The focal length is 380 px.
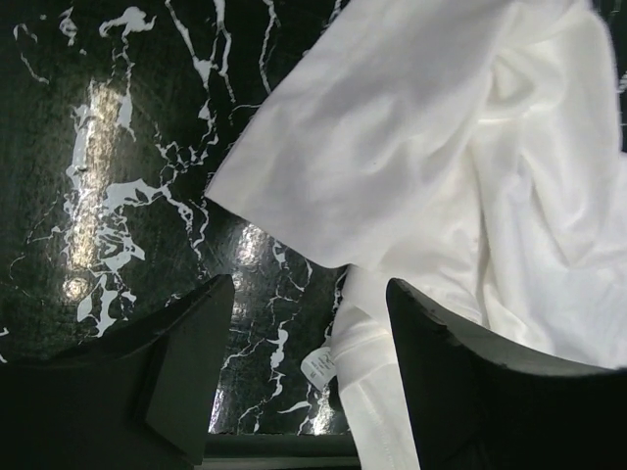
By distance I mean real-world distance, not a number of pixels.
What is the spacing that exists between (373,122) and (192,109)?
9.0cm

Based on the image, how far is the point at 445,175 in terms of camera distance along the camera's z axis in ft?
0.66

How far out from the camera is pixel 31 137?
0.556ft

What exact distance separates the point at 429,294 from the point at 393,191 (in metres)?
0.07

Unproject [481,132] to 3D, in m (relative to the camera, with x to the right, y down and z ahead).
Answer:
(0.095, -0.061, 0.218)

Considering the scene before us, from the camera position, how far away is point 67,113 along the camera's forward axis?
0.559 ft

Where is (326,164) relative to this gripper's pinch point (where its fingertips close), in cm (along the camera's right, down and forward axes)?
(0.8, -6.0, 5.8)

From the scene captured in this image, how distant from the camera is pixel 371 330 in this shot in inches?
9.29

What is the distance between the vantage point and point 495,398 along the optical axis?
62 millimetres

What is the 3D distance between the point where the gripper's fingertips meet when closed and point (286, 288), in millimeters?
86

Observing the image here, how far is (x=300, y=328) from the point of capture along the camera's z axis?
0.25 metres

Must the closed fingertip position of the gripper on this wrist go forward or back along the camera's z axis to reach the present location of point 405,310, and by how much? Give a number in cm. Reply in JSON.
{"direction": "back", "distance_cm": 2.5}

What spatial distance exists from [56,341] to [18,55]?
0.14 meters

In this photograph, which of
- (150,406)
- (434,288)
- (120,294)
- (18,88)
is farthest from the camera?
(434,288)

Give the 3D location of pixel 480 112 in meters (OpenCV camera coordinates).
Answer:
(0.086, -0.066, 0.197)

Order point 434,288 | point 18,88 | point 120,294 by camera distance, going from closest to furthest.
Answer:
point 18,88 < point 120,294 < point 434,288

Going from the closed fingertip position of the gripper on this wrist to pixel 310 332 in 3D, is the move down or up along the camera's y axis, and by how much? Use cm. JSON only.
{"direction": "down", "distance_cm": 4.2}

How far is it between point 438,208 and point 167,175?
15.5 cm

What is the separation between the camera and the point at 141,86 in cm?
17.6

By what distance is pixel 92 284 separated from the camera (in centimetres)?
19.8

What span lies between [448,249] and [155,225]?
16.8cm

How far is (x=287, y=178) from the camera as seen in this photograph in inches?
8.26

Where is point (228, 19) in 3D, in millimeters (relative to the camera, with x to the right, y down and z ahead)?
(-40, -103, 177)

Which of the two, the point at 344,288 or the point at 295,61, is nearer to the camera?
the point at 295,61

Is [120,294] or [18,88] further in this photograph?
[120,294]

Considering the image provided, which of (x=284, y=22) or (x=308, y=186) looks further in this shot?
(x=308, y=186)

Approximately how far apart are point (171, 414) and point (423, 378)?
0.211 feet
